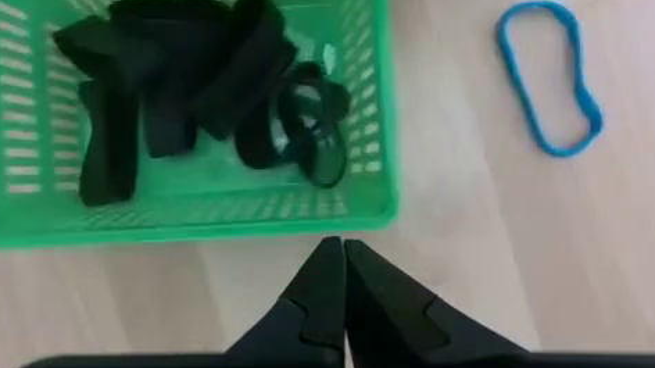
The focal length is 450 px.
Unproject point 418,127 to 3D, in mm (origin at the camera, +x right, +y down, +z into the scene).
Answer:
(41, -26, 210)

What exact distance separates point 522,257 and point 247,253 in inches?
5.00

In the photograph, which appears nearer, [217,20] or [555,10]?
[217,20]

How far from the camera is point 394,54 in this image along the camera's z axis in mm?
209

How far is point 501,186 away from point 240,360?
7.72 inches

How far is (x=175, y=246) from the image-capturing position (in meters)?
0.210

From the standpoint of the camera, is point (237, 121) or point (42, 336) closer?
point (237, 121)

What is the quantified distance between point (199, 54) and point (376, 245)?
11.4cm

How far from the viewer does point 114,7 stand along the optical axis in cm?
17.9

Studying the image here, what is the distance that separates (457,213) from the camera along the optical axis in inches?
8.30

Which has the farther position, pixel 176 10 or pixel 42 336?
pixel 42 336

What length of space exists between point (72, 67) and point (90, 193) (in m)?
0.058

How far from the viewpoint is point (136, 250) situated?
0.210 metres

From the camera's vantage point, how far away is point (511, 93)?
0.210 metres

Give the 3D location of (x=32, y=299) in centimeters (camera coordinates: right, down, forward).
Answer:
(-14.4, 5.6, 21.0)

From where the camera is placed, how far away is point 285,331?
6.4 centimetres

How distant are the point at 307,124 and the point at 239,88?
33 millimetres

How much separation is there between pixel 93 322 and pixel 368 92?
0.168 m

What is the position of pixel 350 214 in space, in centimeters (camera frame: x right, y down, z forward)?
(0.8, 1.1, 15.8)

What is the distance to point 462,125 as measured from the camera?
21.0 cm

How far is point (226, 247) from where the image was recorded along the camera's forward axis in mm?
210
